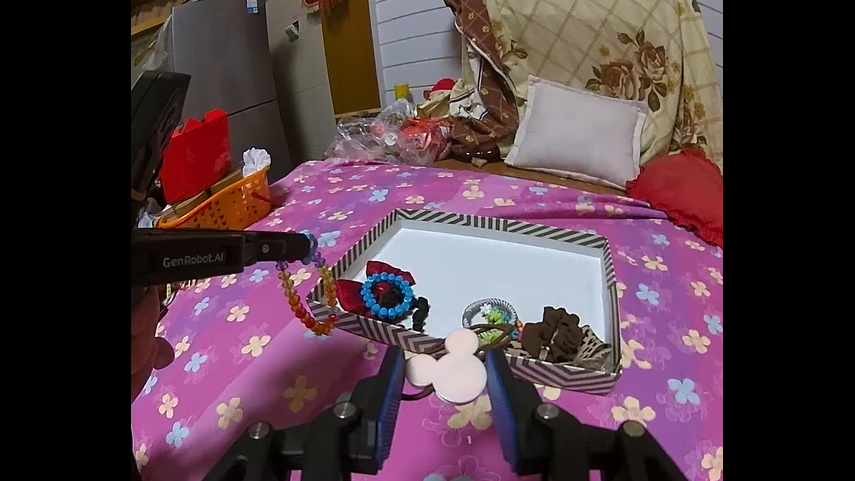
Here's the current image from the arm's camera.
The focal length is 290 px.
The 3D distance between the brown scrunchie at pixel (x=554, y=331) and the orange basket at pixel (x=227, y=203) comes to 686 mm.
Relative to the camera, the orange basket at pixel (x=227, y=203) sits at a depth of 557 mm.
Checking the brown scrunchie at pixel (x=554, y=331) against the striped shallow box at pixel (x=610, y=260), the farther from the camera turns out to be the striped shallow box.
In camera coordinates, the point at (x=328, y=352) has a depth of 280 mm.
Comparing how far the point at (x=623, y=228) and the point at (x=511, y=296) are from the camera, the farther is the point at (x=623, y=228).
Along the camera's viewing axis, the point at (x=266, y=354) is 284 mm out.
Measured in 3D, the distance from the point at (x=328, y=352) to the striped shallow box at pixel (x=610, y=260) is 345 mm.
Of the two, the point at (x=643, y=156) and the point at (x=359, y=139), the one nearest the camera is the point at (x=643, y=156).
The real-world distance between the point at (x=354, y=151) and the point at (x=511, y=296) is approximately 781 mm.
